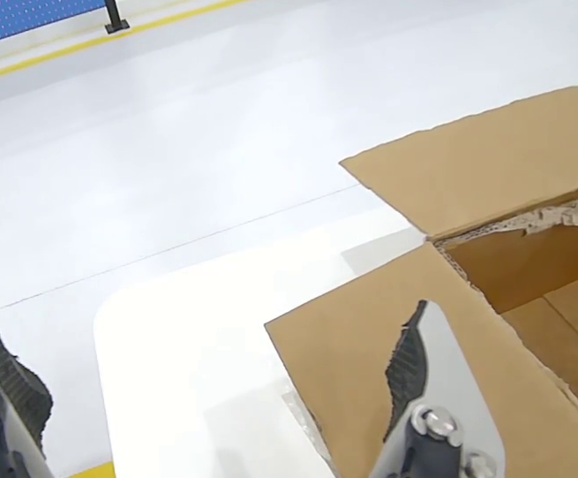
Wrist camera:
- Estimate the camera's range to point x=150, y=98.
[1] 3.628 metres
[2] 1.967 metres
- [2] 1.967 metres
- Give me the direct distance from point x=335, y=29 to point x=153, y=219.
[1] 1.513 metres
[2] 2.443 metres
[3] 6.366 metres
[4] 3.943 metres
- [1] 1.513 metres
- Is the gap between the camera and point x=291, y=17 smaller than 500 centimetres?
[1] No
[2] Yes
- [2] Yes
